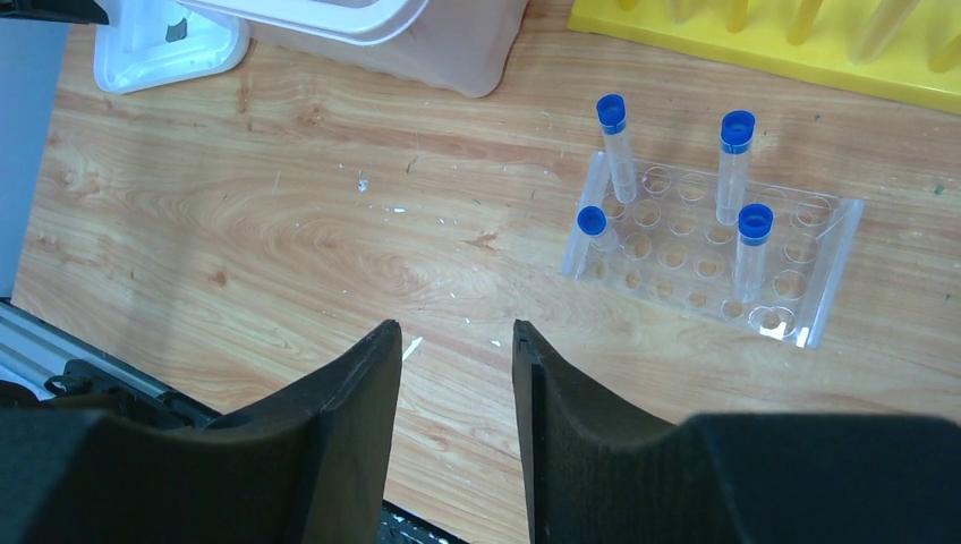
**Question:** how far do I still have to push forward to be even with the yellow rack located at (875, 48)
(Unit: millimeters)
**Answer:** 155 millimeters ahead.

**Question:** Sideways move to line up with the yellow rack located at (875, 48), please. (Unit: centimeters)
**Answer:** About 20.1 centimeters right.

